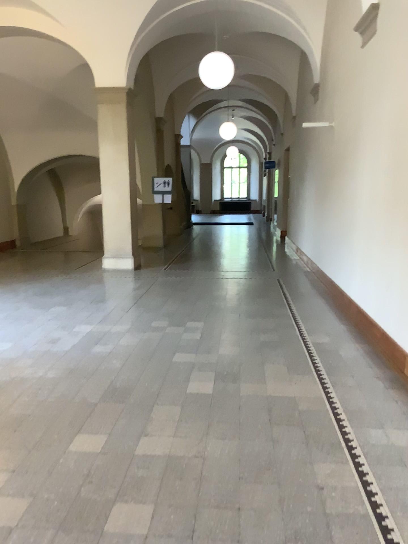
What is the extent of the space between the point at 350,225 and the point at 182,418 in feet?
9.79

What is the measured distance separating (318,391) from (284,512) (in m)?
1.40

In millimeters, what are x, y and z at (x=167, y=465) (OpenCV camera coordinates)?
(-196, 1108, 2508)

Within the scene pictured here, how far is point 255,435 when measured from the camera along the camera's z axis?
2.81 m

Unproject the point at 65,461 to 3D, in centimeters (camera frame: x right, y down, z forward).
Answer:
(-77, 110, 254)

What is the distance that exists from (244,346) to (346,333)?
1.13 metres

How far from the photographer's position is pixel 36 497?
7.36 ft

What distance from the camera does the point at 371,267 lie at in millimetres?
4375

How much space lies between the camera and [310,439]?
2758 millimetres

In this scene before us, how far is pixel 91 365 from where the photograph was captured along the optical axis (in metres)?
3.94

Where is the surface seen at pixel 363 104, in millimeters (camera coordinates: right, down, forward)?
(1625, -1642, 4578)

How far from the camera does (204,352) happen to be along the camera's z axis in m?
4.23

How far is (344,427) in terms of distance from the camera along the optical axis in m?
2.90

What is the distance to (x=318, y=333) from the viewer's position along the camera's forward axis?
474 cm

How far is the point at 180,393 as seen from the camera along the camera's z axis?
11.2ft

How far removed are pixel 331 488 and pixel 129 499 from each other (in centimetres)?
102

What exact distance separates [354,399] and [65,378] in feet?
7.41

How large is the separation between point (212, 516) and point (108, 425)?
1.08m
